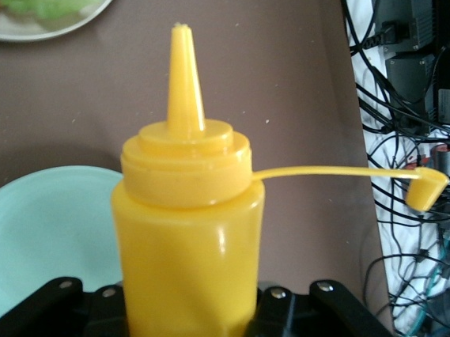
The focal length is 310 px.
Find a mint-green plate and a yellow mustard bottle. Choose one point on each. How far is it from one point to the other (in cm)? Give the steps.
Mint-green plate: pixel (43, 229), depth ≈ 29.8 cm
Yellow mustard bottle: pixel (187, 202), depth ≈ 7.0 cm
Offset in the image plane ≈ 18.1 cm
Depth offset = 29.8 − 7.0 = 22.8 cm
Distance = √(offset in the image plane² + depth offset²) = √(18.1² + 22.8²) = 29.1 cm
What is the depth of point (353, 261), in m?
0.538
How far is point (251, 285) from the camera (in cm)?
8.6
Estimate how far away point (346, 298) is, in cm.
9.5
